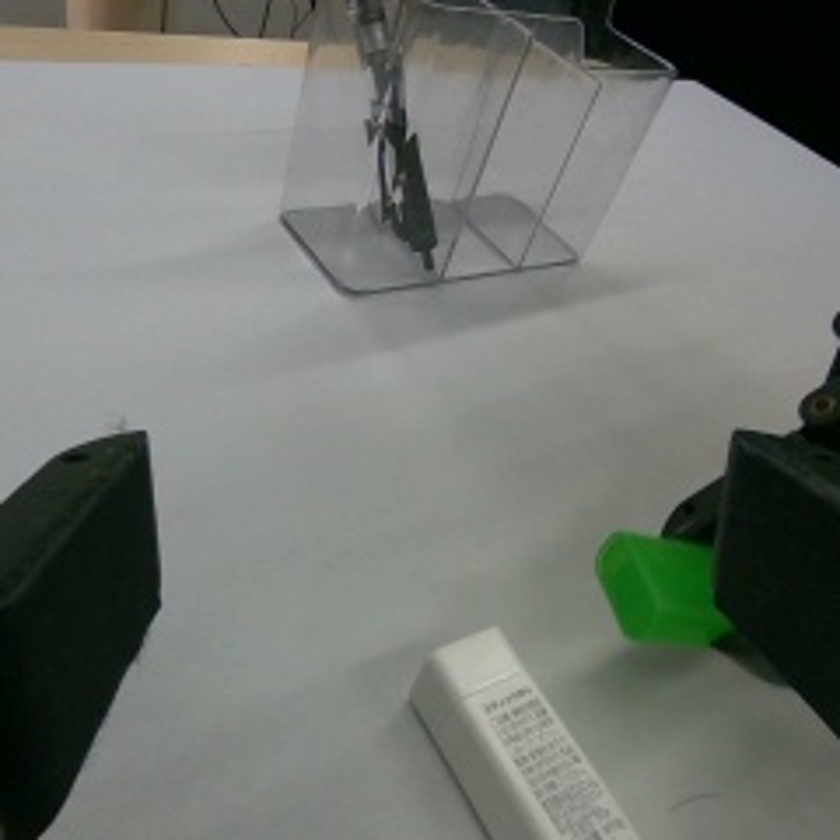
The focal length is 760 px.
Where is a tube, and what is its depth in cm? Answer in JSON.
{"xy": [519, 743], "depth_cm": 14.6}
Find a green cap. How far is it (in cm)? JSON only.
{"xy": [659, 582], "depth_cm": 15.6}
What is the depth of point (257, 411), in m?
0.224
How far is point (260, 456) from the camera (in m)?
0.211
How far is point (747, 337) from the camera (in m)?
0.333
